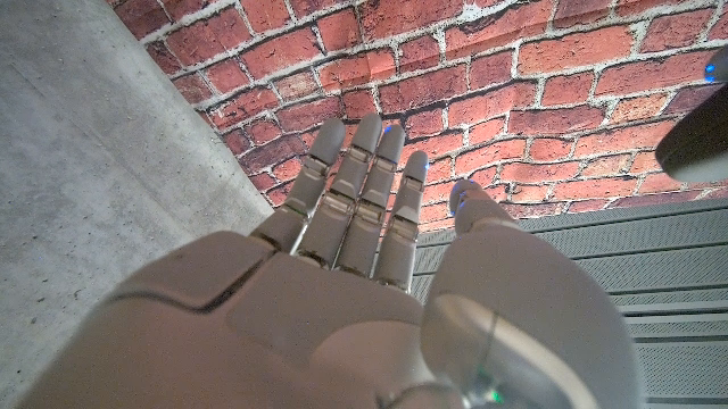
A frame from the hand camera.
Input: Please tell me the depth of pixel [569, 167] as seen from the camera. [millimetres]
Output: 639
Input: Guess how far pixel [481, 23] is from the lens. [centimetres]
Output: 46.8
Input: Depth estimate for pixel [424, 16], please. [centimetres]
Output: 46.5
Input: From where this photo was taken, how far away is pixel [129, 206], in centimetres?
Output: 54.7
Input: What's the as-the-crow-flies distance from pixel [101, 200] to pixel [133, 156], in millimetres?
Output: 115
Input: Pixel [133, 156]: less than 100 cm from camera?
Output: yes
